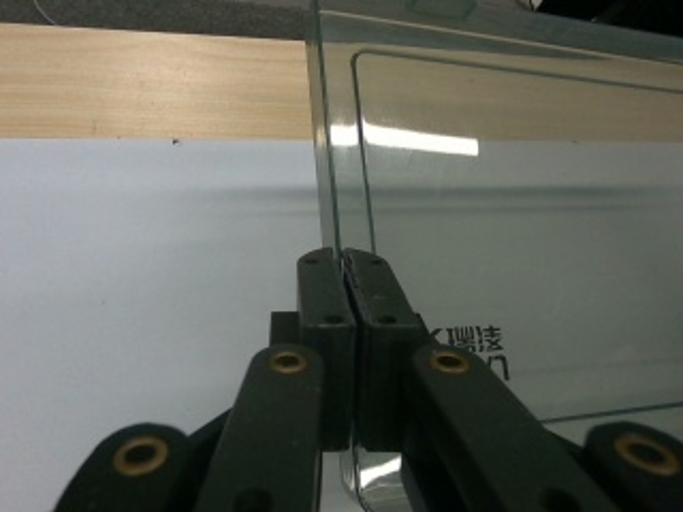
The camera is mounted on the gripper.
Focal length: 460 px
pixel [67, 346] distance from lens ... 241 millimeters.
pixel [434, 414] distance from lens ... 63 millimeters.
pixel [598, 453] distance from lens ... 57 millimeters.
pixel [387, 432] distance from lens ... 80 millimeters.
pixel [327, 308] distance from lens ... 85 millimeters.
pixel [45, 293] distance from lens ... 255 millimeters.
